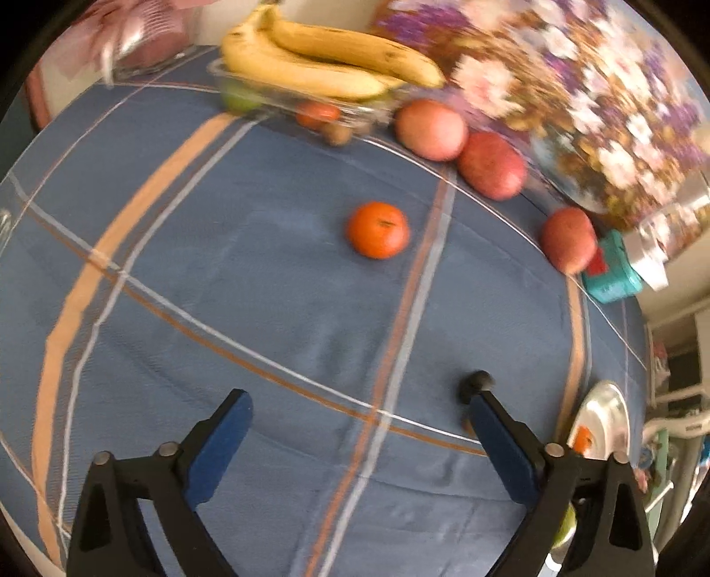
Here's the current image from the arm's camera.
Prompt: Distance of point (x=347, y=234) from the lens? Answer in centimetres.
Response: 18.7 centimetres.

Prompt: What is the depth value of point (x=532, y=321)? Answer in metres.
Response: 0.218 metres.

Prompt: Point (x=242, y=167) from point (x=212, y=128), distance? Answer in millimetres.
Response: 72 millimetres.

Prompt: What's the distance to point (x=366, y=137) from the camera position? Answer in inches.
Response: 8.9 inches.

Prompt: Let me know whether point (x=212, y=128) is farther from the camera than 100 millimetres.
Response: Yes.

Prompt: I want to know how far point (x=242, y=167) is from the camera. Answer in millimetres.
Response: 178 millimetres.

